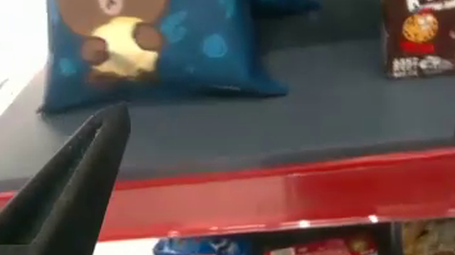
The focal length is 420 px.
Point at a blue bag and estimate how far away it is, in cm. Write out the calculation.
Pixel: (151, 24)
Edge pixels: (49, 10), (246, 1)
Size in pixels = sqrt((246 - 49)^2 + (10 - 1)^2) = 197 px
Real size: about 15.3 cm
Distance from the camera = focal length * real size / size in pixels = 420 * 15.3 / 197 = 32.6 cm
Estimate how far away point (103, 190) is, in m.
0.108
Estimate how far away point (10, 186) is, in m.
0.323
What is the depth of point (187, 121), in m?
0.331
